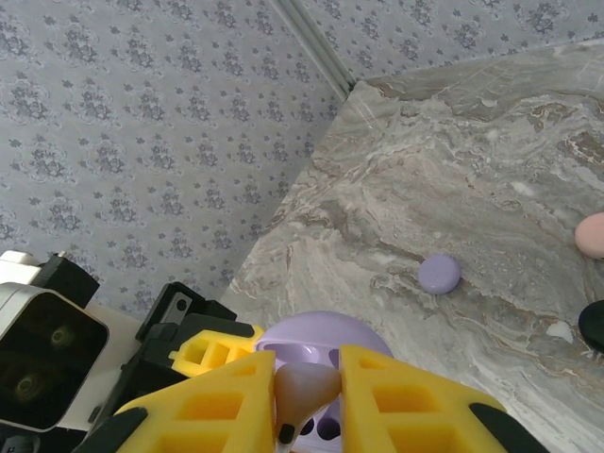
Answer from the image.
The point at (569,392) is how far from the camera in millimetres?
Answer: Estimated at 318 mm.
How far is the marble table seen at (491,169) from where the picture was taken in millimetres?
Answer: Close to 490 mm.
Can you tell how far the point at (161,41) is from the camera in millimetres?
Answer: The camera is 630 mm from the point at (161,41).
How far are the point at (167,175) and the marble table seen at (491,169) from each other in millimetres?
Answer: 532 mm or so.
Work out how far the point at (171,182) is from the camera's viewpoint. (Unit: millimetres)
Answer: It's 678 mm away.
Does the point at (200,305) appear closer to the camera than the point at (167,175) in this picture?
Answer: yes
